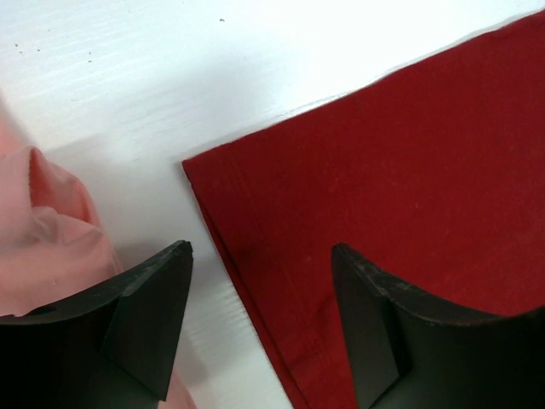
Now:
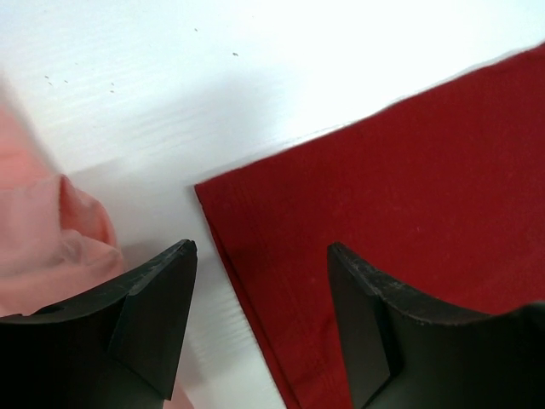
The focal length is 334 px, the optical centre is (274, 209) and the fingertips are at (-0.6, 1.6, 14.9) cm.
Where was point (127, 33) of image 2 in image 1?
out of view
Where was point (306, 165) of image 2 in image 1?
[299, 139]
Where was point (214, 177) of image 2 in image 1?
[203, 152]
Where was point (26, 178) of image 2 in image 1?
out of view
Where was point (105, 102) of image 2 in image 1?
[82, 73]
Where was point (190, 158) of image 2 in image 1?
[176, 132]
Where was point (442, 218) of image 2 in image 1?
[441, 193]
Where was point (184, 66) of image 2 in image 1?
[167, 34]
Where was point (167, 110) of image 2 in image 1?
[150, 81]
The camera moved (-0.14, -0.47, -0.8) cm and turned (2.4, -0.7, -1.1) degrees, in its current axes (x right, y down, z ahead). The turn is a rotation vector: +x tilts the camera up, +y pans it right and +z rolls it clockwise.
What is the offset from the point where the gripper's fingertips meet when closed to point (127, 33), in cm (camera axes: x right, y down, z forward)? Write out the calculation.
Same point in image 1: out of view, so can't triangulate
Depth ≈ 15.9 cm
Right of the camera ≈ -7.1 cm
Down from the camera ≈ -8.5 cm
Offset = (right, down, depth) - fingertips = (-7.1, -8.5, 15.9) - (-0.6, 1.6, 14.9) = (-6.5, -10.1, 1.0) cm
Between the fingers? no
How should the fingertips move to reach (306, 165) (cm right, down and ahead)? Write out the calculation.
Same point in image 1: (299, 139)
Lens distortion: small
Corrected for the turn = (299, 139) rotated by (-2.4, 0.7, 1.1) degrees = (304, 154)
Shift in y = 154 - 165 = -11 px
Pixels from centre = 154 - 209 = -55 px
Depth = (focal length · move down - pixels from centre · move ahead) / shift = (334 · (-0.47) - (-55) · (-0.8)) / (-11) = (-156.98 - 44) / (-11) = -200.98 / (-11) = 18.3 cm
Right of the camera = (x - centre x) · depth / focal length = (306 - 274) · 18.3 / 334 = 1.8 cm
Down from the camera = (y - centre y) · depth / focal length = (165 - 209) · 18.3 / 334 = -2.4 cm
Offset = (right, down, depth) - fingertips = (1.8, -2.4, 18.3) - (-0.6, 1.6, 14.9) = (2.4, -4.0, 3.4) cm
Between the fingers? no
